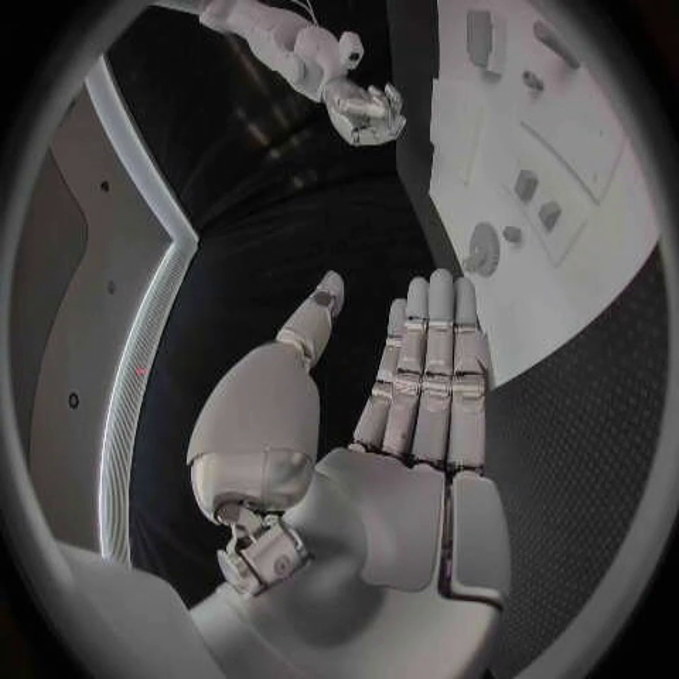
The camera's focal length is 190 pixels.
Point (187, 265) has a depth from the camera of 1.64 meters.
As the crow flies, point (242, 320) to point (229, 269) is 0.52 meters.
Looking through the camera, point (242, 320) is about 1.10 meters away.
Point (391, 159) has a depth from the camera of 1.13 meters.
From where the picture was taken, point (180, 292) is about 1.51 meters away.
